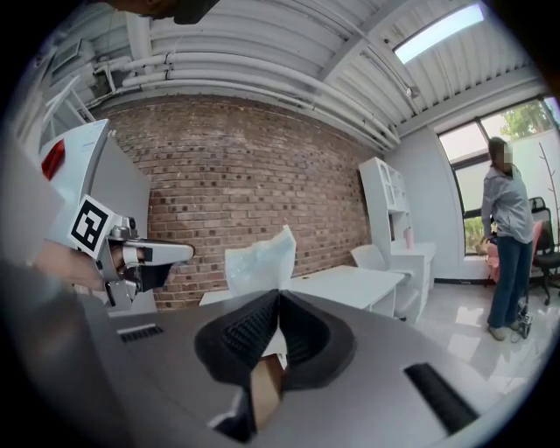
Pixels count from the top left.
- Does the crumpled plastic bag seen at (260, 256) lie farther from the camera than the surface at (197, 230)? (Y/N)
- N.
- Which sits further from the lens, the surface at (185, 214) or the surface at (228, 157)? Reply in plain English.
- Of the two, the surface at (228, 157) and the surface at (185, 214), the farther is the surface at (228, 157).
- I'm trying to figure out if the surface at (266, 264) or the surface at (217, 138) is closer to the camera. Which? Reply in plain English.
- Of the surface at (266, 264) and the surface at (217, 138), the shallower in depth is the surface at (266, 264).
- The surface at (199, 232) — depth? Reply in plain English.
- From where the picture was taken, the surface at (199, 232) is about 810 millimeters away.
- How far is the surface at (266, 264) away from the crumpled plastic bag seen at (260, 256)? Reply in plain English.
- The distance of the surface at (266, 264) from the crumpled plastic bag seen at (260, 256) is about 9 millimeters.
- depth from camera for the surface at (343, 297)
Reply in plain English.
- Looking through the camera, the surface at (343, 297) is about 621 millimeters away.
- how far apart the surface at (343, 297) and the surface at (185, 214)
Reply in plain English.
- The direct distance between the surface at (343, 297) and the surface at (185, 214) works out to 1097 millimeters.
